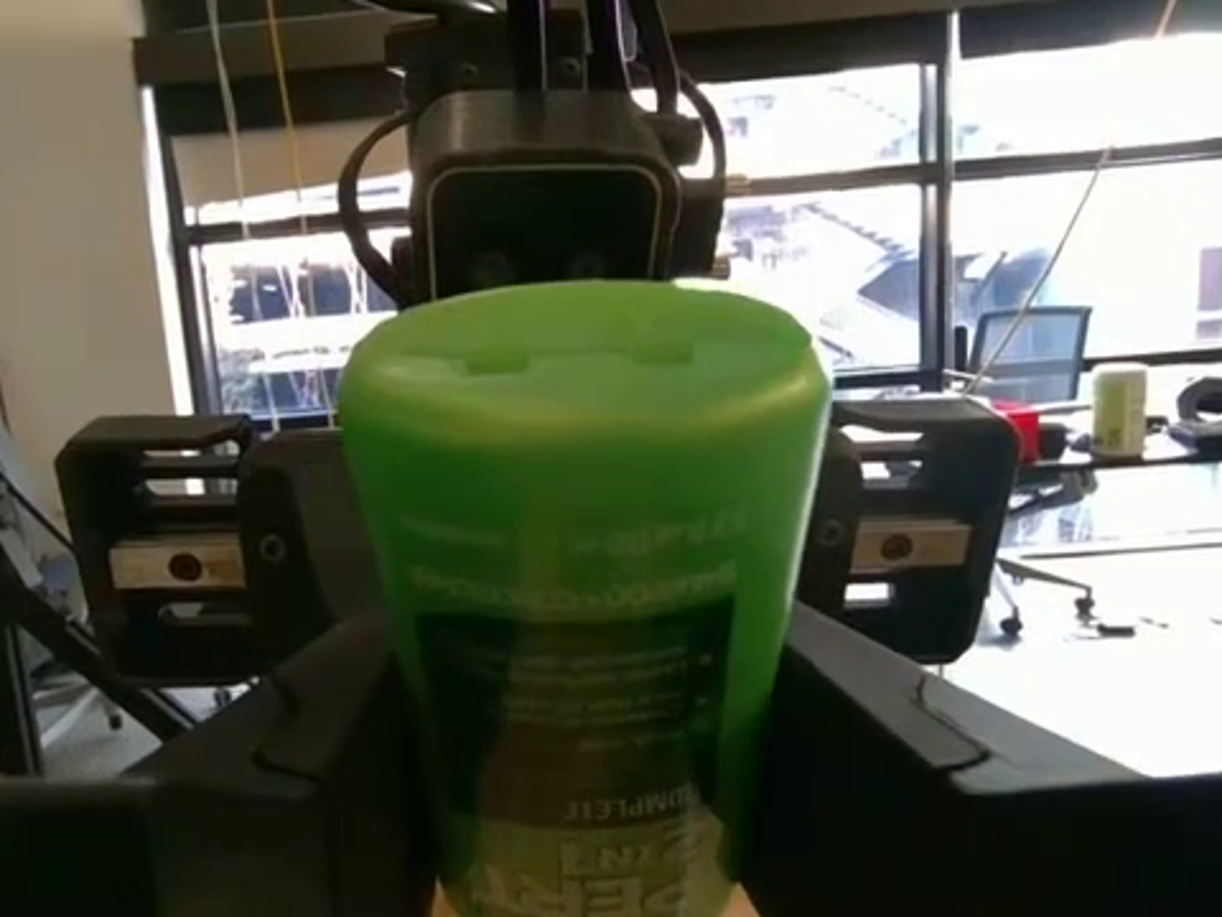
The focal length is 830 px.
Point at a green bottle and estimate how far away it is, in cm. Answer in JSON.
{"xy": [584, 419], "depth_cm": 6.1}
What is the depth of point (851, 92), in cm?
327.9
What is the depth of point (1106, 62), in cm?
315.7
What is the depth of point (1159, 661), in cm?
264.2
